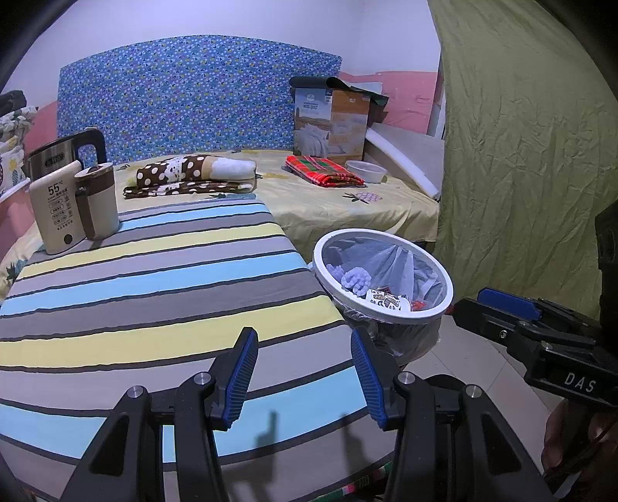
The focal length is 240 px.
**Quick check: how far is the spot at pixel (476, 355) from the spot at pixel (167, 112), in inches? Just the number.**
82.8

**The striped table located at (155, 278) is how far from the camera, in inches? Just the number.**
10.9

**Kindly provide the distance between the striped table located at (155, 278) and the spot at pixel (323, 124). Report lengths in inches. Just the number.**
49.1

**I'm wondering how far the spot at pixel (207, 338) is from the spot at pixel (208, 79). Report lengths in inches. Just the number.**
59.7

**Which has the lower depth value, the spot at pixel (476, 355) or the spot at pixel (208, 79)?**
spot at pixel (476, 355)

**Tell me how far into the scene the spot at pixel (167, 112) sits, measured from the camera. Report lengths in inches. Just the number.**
39.4

